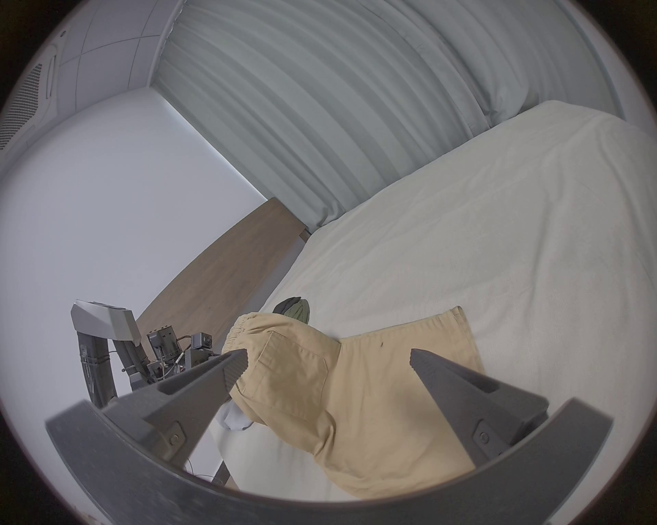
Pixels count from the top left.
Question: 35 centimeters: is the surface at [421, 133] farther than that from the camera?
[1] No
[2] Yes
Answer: [2] Yes

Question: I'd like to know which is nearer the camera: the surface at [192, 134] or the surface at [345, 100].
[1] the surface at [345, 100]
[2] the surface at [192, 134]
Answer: [1] the surface at [345, 100]

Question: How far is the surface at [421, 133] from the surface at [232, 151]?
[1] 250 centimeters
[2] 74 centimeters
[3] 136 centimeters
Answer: [3] 136 centimeters

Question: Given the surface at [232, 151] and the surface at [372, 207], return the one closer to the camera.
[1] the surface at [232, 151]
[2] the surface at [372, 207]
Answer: [2] the surface at [372, 207]

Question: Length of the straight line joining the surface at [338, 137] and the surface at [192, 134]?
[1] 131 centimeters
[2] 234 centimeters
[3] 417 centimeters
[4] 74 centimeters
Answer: [1] 131 centimeters

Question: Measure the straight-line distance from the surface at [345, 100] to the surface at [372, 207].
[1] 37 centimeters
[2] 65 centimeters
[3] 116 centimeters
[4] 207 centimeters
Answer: [2] 65 centimeters

